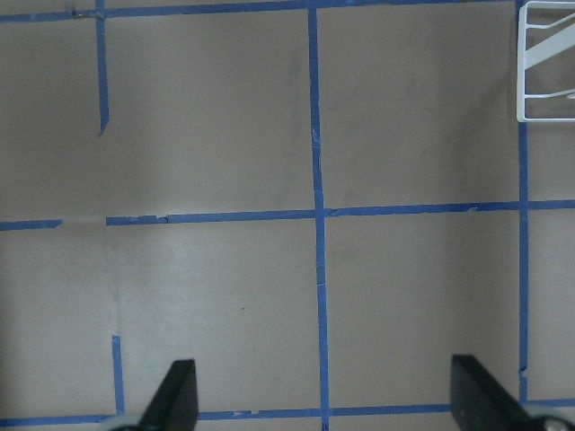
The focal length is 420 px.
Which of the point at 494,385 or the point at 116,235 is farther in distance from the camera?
the point at 116,235

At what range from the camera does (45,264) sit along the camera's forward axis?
494 millimetres

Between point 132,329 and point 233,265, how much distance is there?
5.65 inches

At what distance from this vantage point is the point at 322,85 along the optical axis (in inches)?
18.90

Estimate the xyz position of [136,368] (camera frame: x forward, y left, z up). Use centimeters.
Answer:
(50.0, 18.3, -18.3)

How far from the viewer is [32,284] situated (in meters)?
0.495

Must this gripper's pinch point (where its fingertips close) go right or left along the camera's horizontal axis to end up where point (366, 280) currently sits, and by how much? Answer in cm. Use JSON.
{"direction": "right", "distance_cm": 7.9}

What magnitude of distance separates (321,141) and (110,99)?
0.813 ft

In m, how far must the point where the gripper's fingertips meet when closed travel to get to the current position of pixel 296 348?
0.352

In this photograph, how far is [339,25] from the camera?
1.563 ft

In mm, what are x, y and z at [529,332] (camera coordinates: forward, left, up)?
(494, -285, -139)

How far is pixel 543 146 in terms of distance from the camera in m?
0.482

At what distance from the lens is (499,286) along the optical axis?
491mm

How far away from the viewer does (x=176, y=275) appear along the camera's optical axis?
493mm

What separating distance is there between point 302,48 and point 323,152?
0.397 ft

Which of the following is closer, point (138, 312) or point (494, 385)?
point (494, 385)

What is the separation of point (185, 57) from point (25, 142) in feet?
0.694

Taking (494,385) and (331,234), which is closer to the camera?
(494,385)

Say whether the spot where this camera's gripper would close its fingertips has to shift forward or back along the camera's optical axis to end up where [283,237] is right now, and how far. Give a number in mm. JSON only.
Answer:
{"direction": "forward", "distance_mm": 330}

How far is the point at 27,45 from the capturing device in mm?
480

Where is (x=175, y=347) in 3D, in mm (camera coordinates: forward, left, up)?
(498, 135, -158)

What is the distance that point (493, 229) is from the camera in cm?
48.8

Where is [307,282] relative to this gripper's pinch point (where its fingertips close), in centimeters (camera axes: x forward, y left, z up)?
(33.2, -1.0, -2.1)

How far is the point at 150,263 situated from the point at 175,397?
395mm

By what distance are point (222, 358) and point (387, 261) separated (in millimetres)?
227
